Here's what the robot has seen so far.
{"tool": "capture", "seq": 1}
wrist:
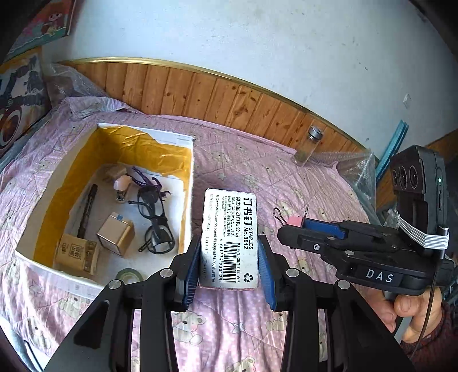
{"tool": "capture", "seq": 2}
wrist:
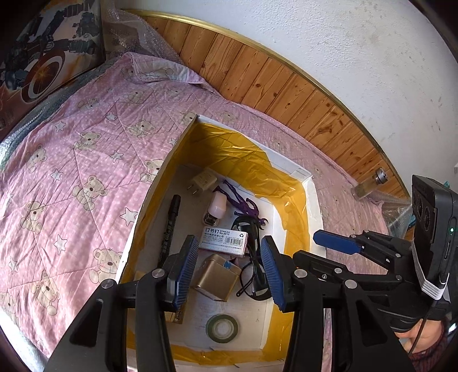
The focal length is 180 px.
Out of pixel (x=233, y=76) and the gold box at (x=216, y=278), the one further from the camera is pixel (x=233, y=76).
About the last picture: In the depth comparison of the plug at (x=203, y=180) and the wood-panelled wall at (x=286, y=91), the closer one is the plug.
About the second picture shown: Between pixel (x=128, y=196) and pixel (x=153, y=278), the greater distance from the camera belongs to pixel (x=128, y=196).
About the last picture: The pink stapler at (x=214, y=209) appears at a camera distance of 26.5 centimeters.
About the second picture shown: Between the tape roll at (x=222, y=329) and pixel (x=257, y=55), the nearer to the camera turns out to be the tape roll at (x=222, y=329).
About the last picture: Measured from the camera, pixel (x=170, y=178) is 26.1 centimeters away.
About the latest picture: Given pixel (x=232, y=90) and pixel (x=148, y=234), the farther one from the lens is pixel (x=232, y=90).
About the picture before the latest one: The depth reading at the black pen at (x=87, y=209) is 25.6 centimeters.
